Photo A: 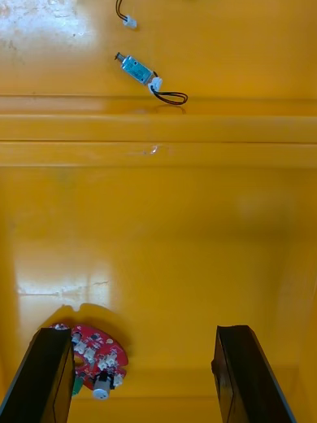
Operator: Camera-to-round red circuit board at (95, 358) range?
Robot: 30.7 cm.
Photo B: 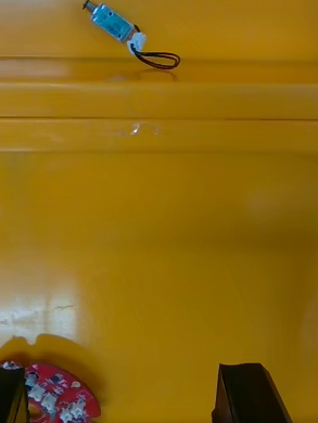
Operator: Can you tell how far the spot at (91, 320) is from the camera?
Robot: 29.3 cm.
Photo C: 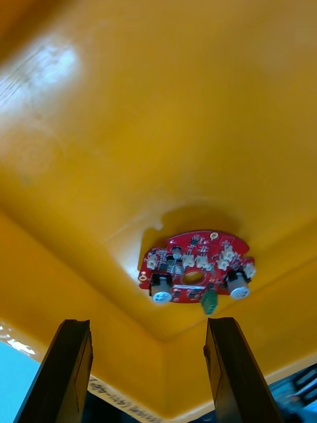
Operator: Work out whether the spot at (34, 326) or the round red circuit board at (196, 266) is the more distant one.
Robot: The round red circuit board at (196, 266).
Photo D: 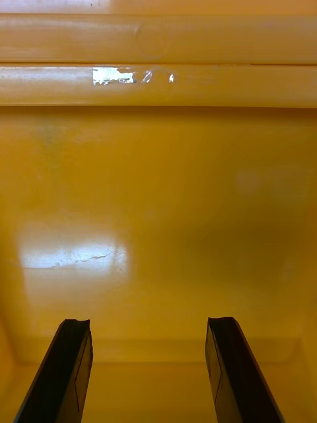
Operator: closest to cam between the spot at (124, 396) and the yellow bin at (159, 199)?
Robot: The yellow bin at (159, 199).
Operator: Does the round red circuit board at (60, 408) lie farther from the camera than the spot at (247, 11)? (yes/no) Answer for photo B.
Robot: Yes.
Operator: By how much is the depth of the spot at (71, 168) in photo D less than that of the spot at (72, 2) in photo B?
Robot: 3.0 cm.
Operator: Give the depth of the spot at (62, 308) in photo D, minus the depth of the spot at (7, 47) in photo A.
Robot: 3.6 cm.
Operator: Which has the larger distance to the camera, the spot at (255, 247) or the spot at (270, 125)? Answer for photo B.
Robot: The spot at (255, 247).
